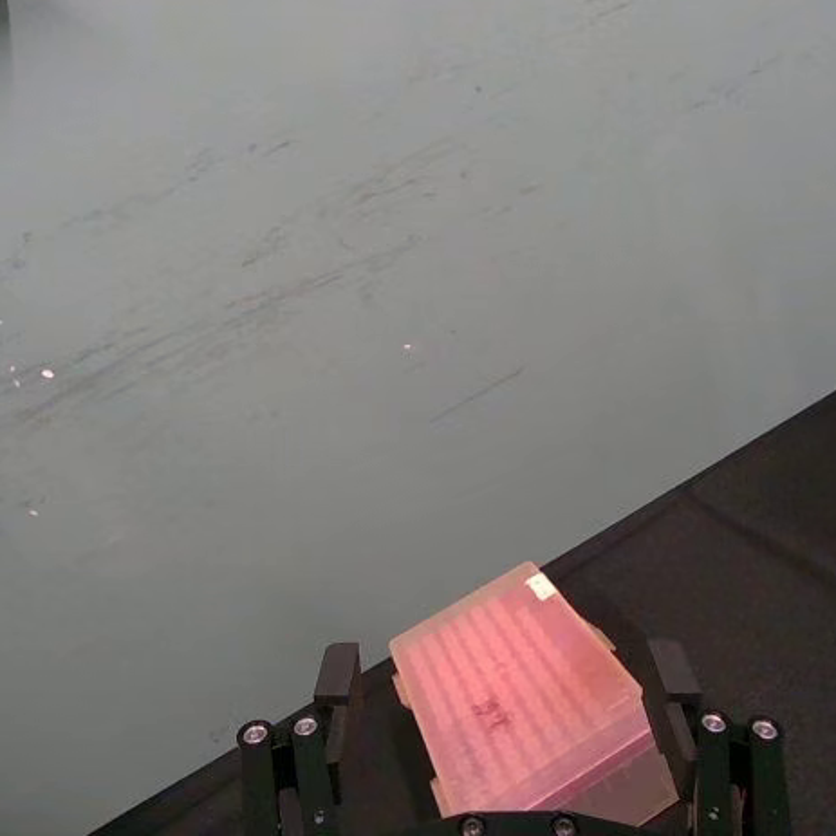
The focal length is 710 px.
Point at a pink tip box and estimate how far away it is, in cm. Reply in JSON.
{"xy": [520, 696], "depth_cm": 26.5}
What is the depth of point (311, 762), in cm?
13.7
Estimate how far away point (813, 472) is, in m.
0.400
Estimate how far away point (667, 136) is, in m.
0.777
